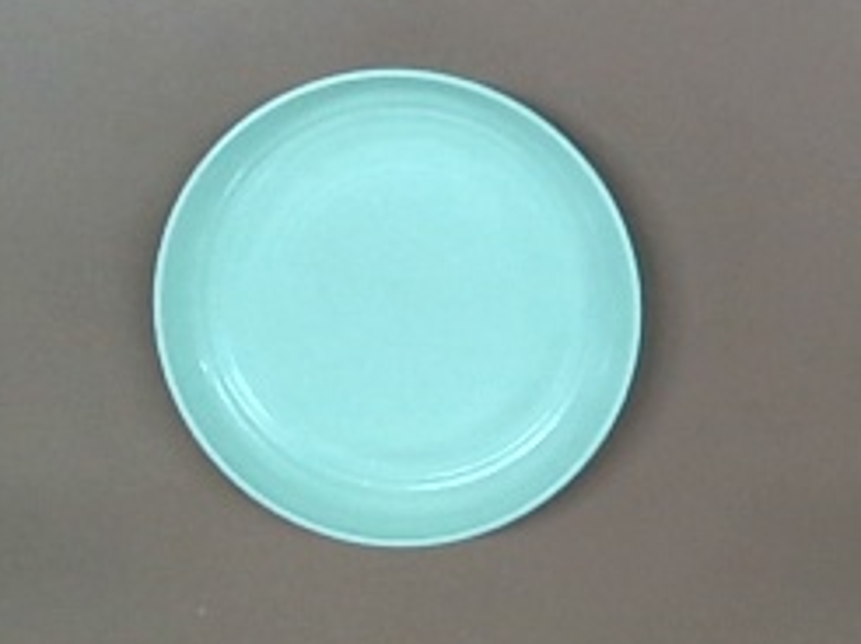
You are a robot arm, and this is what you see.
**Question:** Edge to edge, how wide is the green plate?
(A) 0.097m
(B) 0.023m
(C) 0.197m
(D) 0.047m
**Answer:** (C)

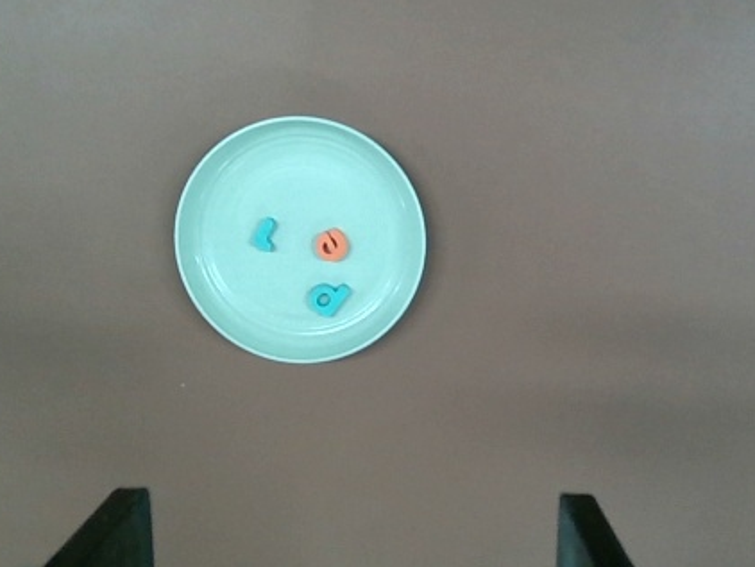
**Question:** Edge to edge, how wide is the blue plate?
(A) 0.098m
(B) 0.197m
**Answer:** (B)

